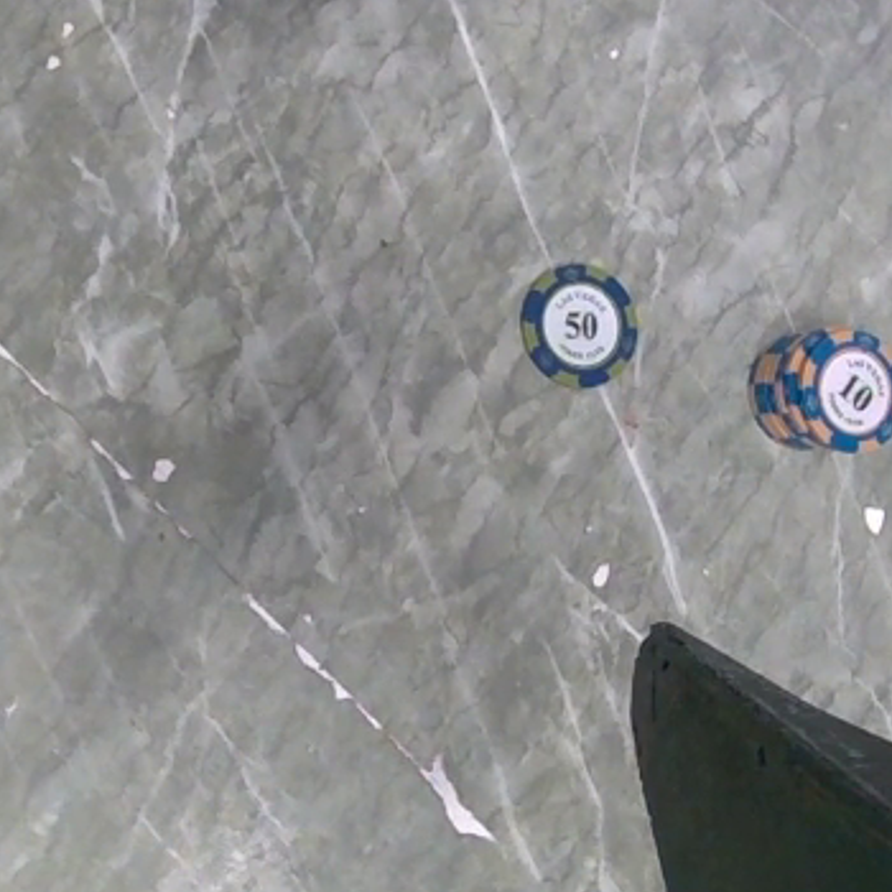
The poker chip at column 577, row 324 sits fourteen inches from the camera.
